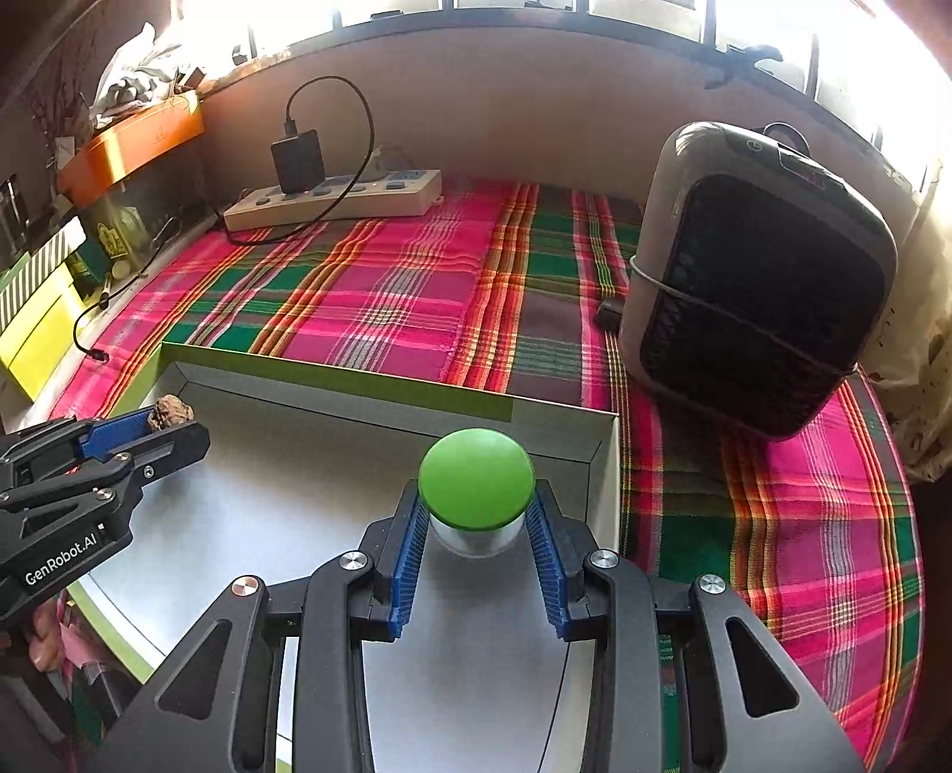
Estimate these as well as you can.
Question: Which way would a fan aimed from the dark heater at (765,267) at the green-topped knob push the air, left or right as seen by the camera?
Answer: left

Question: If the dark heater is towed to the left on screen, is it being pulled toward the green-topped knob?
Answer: yes

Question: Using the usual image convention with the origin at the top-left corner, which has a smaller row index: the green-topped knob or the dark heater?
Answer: the dark heater

